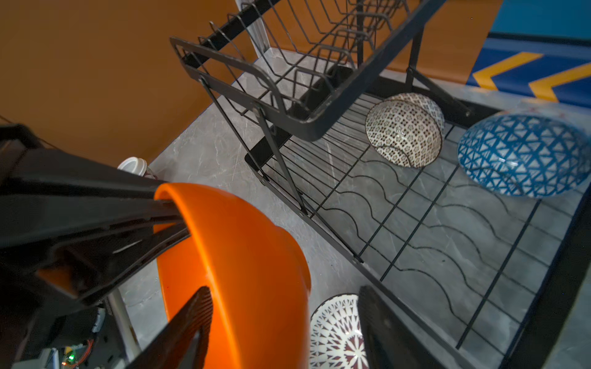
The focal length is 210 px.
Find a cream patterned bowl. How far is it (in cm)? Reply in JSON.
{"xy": [395, 118], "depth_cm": 34.6}
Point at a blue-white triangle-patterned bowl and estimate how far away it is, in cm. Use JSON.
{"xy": [526, 155], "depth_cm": 28.0}
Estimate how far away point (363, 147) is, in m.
0.40
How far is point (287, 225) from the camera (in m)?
0.37
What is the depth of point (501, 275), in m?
0.25
